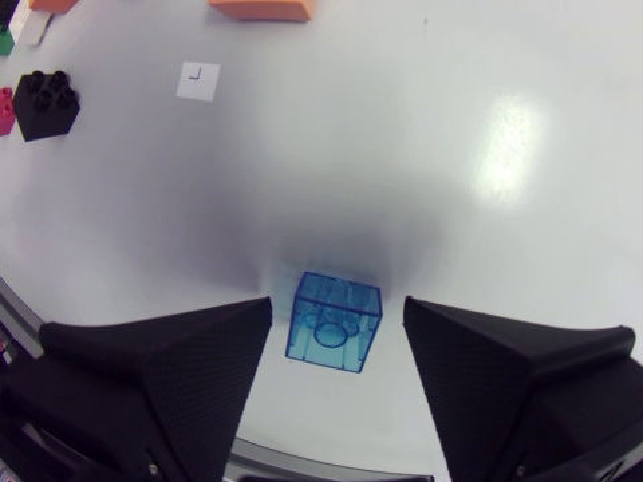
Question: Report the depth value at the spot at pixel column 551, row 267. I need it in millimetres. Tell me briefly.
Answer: Looks like 111 mm.

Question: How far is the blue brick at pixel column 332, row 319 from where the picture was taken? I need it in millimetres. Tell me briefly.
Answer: Roughly 108 mm from the viewpoint.

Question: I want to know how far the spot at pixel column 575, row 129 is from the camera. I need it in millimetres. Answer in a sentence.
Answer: The depth is 87 mm.

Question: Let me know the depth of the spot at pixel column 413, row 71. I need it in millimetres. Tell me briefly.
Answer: About 91 mm.

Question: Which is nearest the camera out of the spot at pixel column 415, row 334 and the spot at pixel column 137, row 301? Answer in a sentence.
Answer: The closer one is the spot at pixel column 415, row 334.

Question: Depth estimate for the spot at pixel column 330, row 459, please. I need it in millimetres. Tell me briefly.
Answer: Looks like 188 mm.

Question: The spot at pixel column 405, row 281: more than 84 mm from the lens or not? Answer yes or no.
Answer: Yes

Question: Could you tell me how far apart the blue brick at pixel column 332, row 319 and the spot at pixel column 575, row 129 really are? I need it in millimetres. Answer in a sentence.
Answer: It comes to 126 mm.

